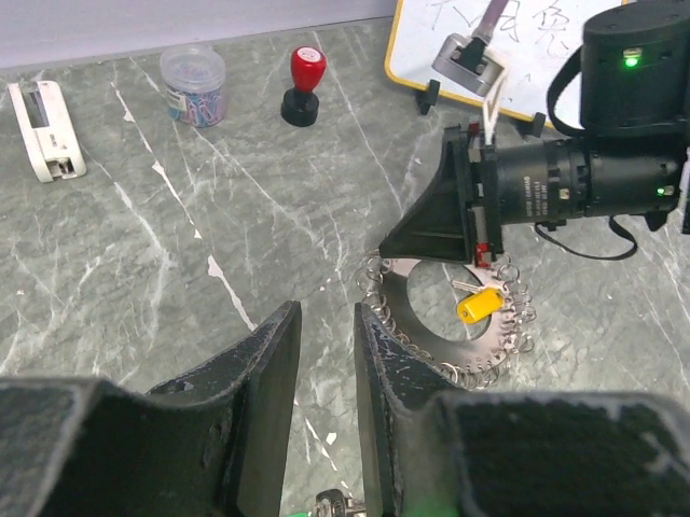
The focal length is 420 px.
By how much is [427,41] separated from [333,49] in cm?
12.6

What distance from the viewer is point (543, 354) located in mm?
383

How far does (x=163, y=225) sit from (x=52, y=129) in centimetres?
12.1

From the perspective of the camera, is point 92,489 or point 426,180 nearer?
point 92,489

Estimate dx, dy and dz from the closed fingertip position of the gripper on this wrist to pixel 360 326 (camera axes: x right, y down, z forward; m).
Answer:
(0.003, -0.001, -0.033)

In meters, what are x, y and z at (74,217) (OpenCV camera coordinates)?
(-0.222, -0.037, 0.345)

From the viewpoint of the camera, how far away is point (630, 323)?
428 millimetres

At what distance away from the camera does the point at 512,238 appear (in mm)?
453

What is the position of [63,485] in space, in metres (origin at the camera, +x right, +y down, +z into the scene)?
(-0.021, 0.017, 0.031)

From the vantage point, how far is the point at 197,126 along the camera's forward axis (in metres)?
0.429

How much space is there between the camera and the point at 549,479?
0.030 metres

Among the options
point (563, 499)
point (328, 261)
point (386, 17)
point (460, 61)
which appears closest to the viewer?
point (563, 499)

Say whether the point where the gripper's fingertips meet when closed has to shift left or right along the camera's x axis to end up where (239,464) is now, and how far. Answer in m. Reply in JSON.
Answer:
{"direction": "left", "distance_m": 0.018}

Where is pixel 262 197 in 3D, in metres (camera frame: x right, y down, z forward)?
(-0.077, -0.061, 0.402)

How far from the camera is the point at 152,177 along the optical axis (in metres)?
0.385

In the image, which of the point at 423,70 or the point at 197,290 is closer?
the point at 197,290

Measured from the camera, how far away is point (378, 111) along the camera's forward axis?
515 millimetres

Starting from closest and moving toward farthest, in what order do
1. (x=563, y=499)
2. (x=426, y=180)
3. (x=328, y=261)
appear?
(x=563, y=499), (x=328, y=261), (x=426, y=180)

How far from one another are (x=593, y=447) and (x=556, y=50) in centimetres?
64.0

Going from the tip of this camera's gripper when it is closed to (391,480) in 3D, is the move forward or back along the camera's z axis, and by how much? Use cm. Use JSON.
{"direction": "back", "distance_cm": 9.0}

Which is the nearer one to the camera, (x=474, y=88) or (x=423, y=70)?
(x=474, y=88)

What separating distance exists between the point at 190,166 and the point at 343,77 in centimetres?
24.4

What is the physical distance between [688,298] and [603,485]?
0.574 meters

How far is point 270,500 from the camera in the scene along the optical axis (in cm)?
9.5

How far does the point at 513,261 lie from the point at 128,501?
1.453ft

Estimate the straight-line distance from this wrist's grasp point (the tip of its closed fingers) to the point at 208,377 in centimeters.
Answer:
7.4

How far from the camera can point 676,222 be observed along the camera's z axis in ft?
1.776
